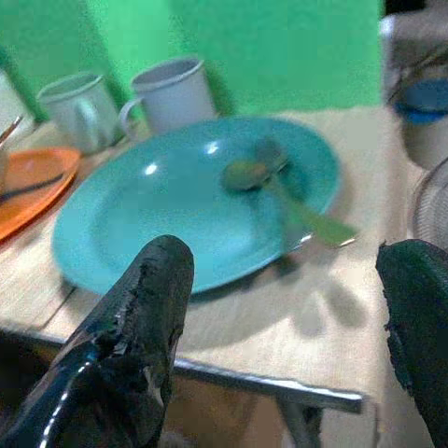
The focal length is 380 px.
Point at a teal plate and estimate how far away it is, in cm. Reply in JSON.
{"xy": [191, 201], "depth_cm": 32.6}
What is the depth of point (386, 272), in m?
0.095
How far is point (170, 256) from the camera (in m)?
0.089
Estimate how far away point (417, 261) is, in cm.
8.2
